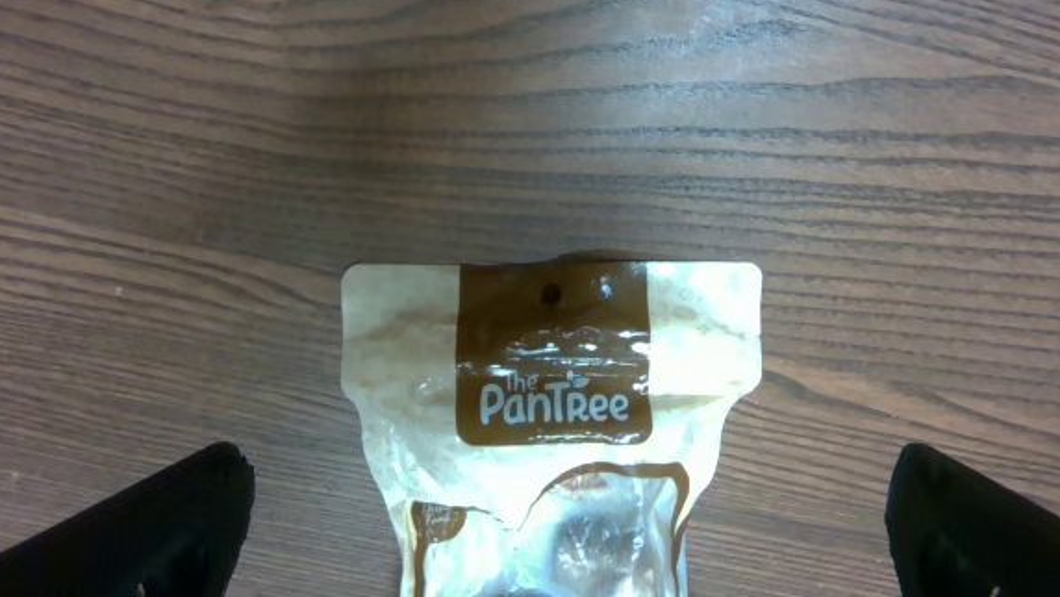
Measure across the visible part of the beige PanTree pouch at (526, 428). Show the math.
True size ≈ 13.6 cm
Opposite edges: (364, 428), (721, 428)
Size in the image = 721 - 364 = 357 px
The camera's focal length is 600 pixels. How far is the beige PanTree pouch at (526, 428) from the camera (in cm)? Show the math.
Depth = focal length · true size / size in the image = 600 · 13.6 / 357 = 22.9 cm
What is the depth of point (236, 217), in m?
0.220
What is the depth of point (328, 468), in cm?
25.2
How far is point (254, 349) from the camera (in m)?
0.235
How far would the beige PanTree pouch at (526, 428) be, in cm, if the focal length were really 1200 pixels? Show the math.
Depth = focal length · true size / size in the image = 1200 · 13.6 / 357 = 45.7 cm
